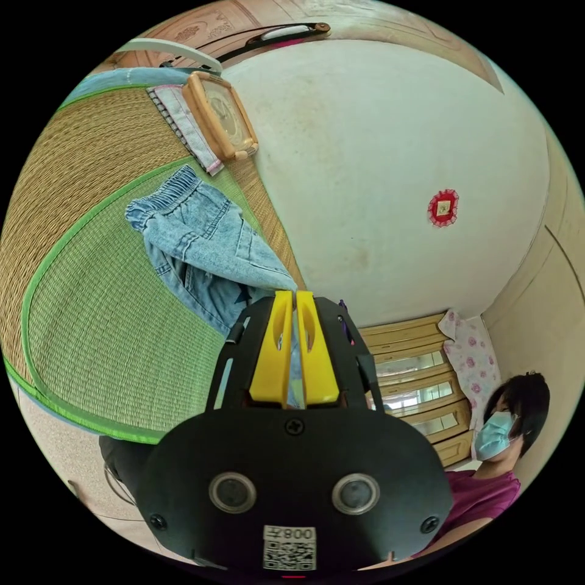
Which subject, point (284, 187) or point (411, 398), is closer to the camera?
point (284, 187)

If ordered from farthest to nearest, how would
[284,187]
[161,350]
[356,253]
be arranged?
[356,253], [284,187], [161,350]

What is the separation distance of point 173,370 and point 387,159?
155.5cm

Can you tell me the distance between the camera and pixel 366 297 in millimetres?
2137

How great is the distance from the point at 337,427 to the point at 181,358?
1.486 ft

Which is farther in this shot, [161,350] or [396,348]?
[396,348]

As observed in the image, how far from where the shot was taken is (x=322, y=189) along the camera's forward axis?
43.18 inches

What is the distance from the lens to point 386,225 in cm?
129.2

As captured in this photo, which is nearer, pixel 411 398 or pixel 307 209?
pixel 307 209

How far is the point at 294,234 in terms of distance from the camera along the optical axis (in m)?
1.430

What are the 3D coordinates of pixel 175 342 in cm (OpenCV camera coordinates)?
(-29.8, 11.1, 35.5)

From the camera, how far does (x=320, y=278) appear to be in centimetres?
186.9

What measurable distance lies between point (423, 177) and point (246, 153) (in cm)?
125.2

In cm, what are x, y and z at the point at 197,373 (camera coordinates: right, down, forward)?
(-27.0, 20.8, 39.9)

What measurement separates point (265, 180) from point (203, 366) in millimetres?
1196

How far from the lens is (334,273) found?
5.920 ft

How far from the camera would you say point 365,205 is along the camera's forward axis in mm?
1173

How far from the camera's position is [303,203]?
1188 millimetres

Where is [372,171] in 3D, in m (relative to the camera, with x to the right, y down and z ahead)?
(0.543, -0.890, 0.942)

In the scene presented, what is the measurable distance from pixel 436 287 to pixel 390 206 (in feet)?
5.105

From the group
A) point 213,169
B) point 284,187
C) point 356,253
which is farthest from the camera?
point 356,253

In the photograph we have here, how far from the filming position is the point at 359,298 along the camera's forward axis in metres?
2.164

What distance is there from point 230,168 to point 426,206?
4.939 ft
